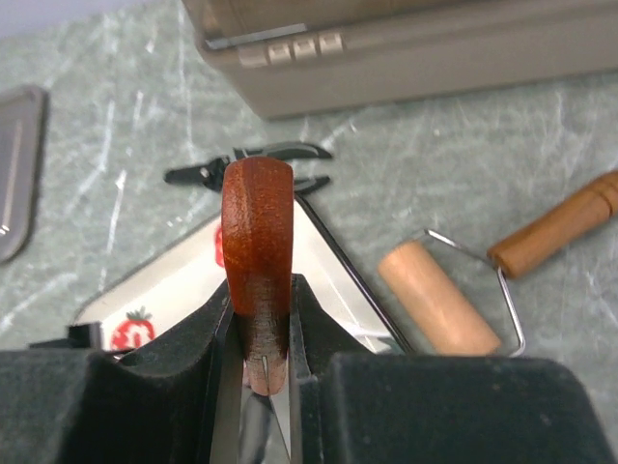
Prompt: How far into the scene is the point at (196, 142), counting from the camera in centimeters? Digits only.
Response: 45.2

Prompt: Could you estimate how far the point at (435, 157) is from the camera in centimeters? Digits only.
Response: 38.1

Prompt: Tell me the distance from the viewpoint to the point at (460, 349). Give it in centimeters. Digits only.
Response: 28.3

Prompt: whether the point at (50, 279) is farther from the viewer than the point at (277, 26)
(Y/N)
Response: Y

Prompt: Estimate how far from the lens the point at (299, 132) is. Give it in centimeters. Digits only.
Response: 42.4

